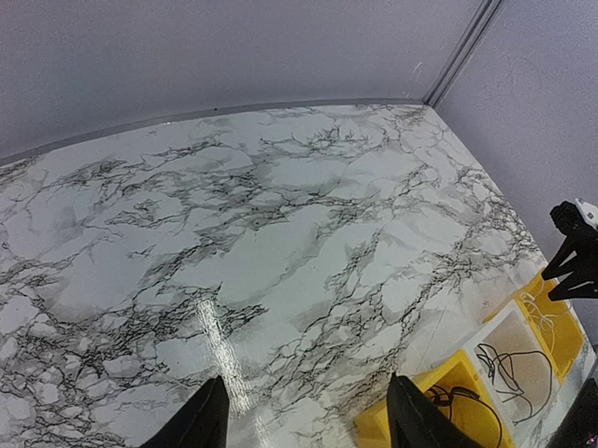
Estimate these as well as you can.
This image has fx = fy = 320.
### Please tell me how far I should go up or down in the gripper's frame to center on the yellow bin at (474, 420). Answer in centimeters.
down by 20.1

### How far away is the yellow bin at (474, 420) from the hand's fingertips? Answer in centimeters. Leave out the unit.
28.1

